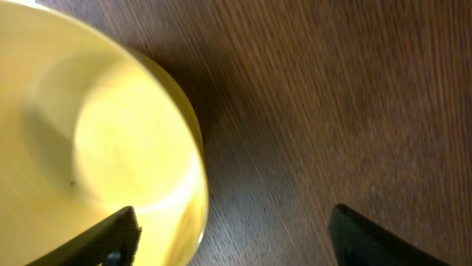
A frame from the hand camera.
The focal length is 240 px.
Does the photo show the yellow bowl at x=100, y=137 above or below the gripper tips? above
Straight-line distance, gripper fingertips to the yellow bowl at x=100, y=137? 8.2 cm
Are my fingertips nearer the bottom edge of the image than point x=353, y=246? no
